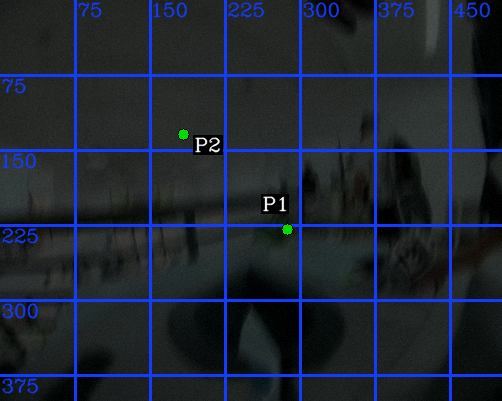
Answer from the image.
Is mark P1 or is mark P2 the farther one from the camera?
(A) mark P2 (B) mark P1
A
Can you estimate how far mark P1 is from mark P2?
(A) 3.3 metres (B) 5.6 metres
B
